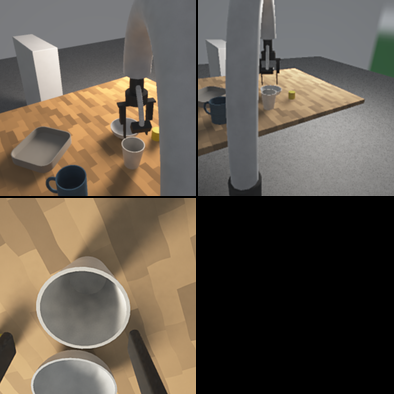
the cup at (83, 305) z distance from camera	204 mm
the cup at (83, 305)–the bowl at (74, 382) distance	173 mm
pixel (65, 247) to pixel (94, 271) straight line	97 mm
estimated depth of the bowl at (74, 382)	299 mm
